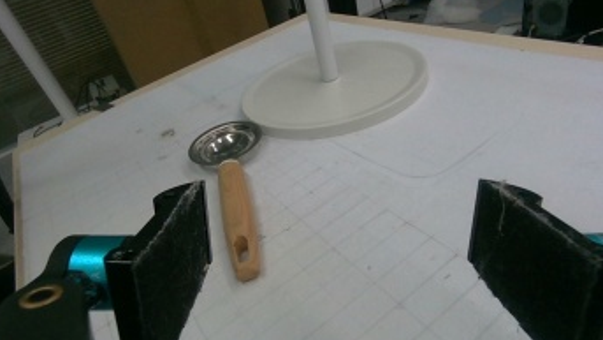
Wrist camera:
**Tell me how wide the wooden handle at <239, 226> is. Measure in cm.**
About 2cm.

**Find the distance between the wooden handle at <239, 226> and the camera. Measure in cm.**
About 26cm.

